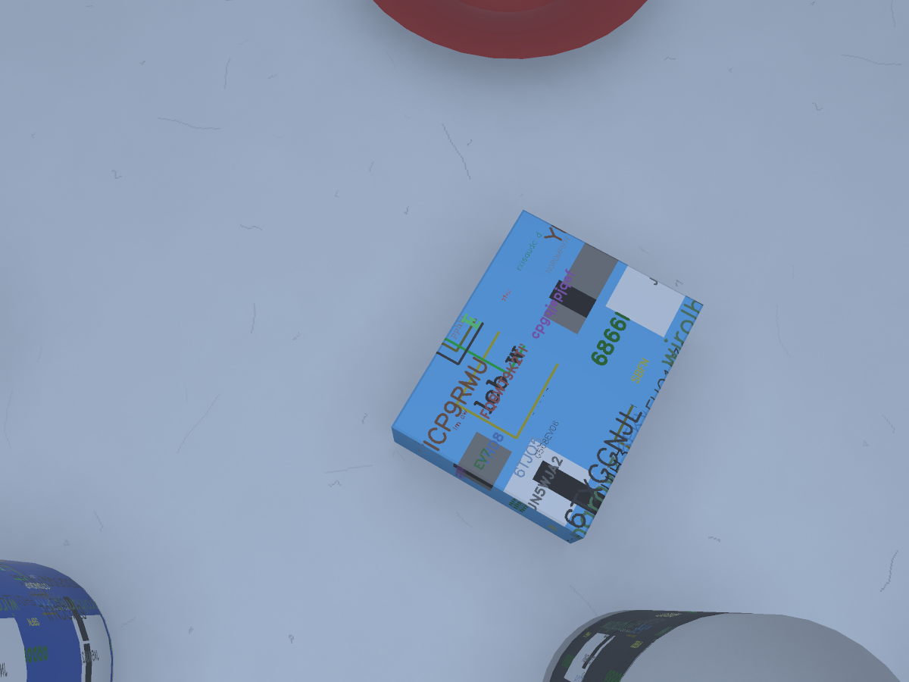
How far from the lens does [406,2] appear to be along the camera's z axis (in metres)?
0.348

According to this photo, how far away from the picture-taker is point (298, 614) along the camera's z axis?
288 millimetres

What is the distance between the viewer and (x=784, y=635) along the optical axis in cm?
16.9

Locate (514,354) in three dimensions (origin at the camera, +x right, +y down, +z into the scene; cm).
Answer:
(2.1, 0.5, 28.8)

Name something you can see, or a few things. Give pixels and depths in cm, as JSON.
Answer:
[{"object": "box", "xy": [547, 376], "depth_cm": 28.6}]

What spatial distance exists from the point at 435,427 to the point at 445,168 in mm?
115

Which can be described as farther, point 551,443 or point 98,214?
point 98,214

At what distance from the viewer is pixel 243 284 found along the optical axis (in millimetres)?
323

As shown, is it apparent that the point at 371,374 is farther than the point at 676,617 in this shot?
Yes

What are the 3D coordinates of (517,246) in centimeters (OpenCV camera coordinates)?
(2.2, -3.3, 30.0)

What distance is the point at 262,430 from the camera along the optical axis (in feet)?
1.005

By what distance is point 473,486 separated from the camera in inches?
11.84

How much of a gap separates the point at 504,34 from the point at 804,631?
0.259 meters

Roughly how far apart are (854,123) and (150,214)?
0.289 meters

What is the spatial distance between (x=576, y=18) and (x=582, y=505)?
0.201 meters

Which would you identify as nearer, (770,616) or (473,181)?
(770,616)

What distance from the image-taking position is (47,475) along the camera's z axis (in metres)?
0.299

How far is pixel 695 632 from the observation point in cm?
17.5
